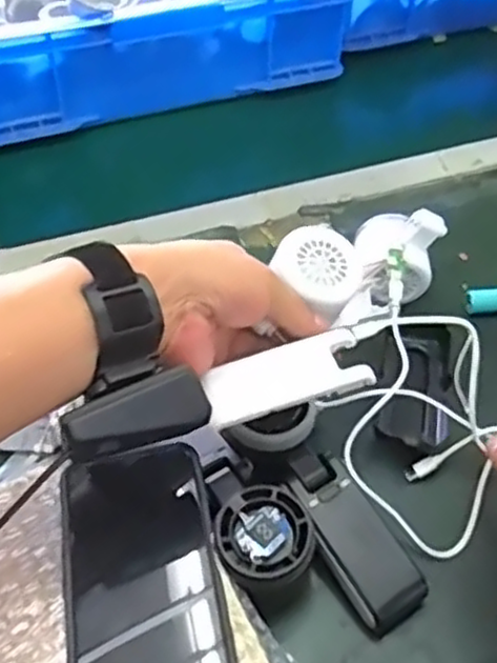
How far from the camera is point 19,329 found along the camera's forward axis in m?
0.342

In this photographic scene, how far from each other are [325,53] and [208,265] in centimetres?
47.5

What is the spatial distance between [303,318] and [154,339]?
110 mm

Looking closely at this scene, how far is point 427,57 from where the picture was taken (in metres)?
0.911

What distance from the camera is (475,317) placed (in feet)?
1.983

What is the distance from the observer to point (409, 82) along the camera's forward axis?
934mm

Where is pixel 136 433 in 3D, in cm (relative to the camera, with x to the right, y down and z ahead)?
(-5.5, 4.9, 37.5)

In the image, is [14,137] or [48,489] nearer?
[48,489]

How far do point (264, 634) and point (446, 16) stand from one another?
74.8 cm

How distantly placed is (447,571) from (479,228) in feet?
1.077

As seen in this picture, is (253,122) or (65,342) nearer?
(65,342)

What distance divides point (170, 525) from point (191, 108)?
0.466m

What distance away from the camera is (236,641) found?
1.291ft

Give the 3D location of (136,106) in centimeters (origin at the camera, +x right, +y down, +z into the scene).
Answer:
(-11.8, -23.5, 77.4)

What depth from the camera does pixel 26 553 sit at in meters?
0.424

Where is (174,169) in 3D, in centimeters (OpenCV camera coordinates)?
(-8.1, -17.9, 82.3)

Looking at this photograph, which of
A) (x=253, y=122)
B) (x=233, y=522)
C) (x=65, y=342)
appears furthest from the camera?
(x=253, y=122)

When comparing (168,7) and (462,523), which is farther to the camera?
(168,7)

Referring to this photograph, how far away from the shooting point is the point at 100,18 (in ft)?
2.194

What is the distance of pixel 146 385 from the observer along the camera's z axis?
37.9 centimetres

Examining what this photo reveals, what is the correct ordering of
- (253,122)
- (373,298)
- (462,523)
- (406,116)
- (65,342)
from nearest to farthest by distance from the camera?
(65,342)
(462,523)
(373,298)
(253,122)
(406,116)

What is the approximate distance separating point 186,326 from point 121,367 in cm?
4.7

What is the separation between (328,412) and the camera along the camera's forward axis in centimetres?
53.1
